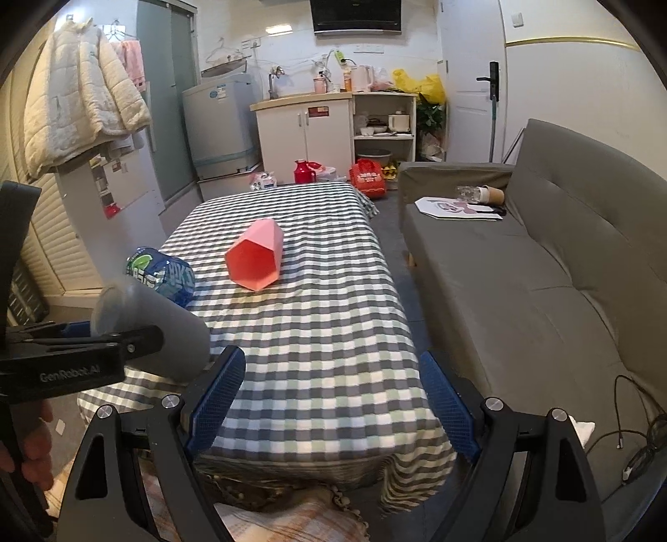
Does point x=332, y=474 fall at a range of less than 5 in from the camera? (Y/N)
N
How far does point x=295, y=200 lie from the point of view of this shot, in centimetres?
Estimated at 52.3 cm.
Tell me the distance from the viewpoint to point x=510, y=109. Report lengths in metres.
Close to 0.875 m.
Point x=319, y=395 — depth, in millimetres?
About 195 mm.
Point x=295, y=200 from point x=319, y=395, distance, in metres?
About 0.426 m, straight-line.
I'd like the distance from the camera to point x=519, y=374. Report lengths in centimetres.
About 36.9 cm from the camera.
